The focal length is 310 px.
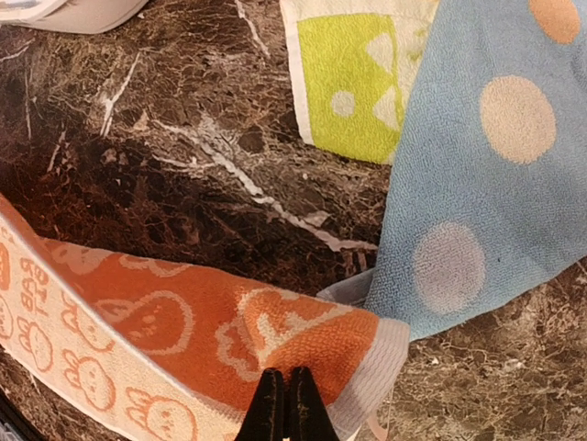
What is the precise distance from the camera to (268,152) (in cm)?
17.8

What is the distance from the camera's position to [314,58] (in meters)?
0.141

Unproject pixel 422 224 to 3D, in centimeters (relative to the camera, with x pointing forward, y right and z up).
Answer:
(14.7, 6.9, -0.2)

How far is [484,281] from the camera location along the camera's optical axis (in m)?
0.140

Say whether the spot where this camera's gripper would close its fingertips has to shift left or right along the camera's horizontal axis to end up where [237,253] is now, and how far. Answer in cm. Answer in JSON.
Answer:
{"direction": "left", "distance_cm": 2.8}

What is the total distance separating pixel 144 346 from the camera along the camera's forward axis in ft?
0.482

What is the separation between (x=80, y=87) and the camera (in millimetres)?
213

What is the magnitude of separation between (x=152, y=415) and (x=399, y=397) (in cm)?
14.9

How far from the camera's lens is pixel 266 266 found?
177mm

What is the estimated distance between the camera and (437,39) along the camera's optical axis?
132mm

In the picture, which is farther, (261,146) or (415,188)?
(261,146)

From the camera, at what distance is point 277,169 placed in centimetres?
17.7

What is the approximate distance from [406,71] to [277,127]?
0.080 m

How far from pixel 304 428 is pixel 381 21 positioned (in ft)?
0.580

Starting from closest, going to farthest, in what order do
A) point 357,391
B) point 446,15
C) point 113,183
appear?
1. point 357,391
2. point 446,15
3. point 113,183

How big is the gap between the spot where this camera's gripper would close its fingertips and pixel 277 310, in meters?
0.024

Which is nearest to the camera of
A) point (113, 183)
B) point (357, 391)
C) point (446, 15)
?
point (357, 391)

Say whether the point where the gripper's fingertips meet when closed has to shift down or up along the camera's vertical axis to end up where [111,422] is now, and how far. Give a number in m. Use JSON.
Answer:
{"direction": "down", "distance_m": 0.087}

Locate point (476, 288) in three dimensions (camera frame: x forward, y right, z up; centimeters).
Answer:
(14.1, 10.0, -3.5)

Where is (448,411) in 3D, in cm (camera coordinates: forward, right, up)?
(15.3, 10.2, -11.8)

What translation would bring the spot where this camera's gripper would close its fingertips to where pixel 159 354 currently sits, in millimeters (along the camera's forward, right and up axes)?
(50, -65, -17)

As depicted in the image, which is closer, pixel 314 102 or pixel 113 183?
pixel 314 102

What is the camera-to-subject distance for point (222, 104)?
0.185m

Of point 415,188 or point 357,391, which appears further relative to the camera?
point 415,188

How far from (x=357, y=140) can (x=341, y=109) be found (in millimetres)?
17

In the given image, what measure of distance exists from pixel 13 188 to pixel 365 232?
323mm

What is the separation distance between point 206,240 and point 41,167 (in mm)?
184
